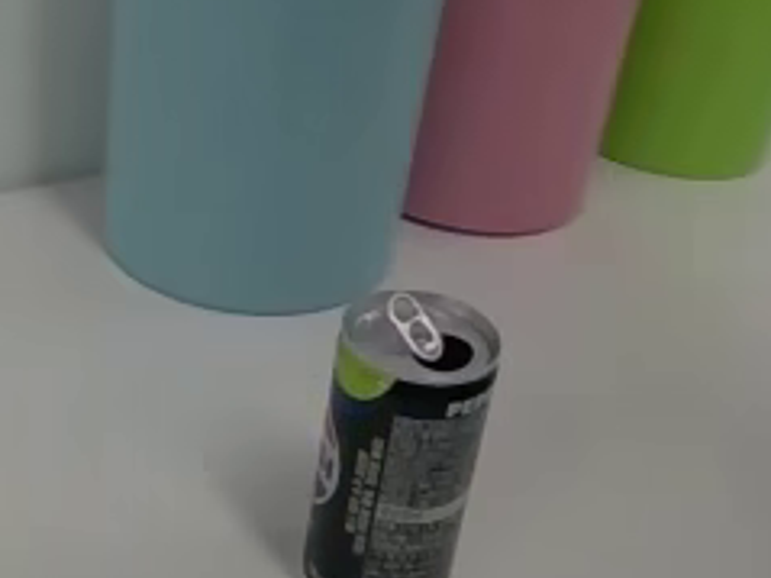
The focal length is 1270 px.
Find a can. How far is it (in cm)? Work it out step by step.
Position in the image: (401, 453)
Opposite edges: (319, 444), (475, 470)
Size in pixels = sqrt((475 - 319)^2 + (470 - 444)^2) = 158 px
Physical size ≈ 5.2 cm
Depth = focal length * physical size / size in pixels = 1270 * 5.2 / 158 = 41.8 cm
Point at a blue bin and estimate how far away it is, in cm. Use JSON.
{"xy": [275, 37], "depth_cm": 54.0}
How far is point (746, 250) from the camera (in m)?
0.731
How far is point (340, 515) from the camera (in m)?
0.418
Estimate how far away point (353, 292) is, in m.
0.617
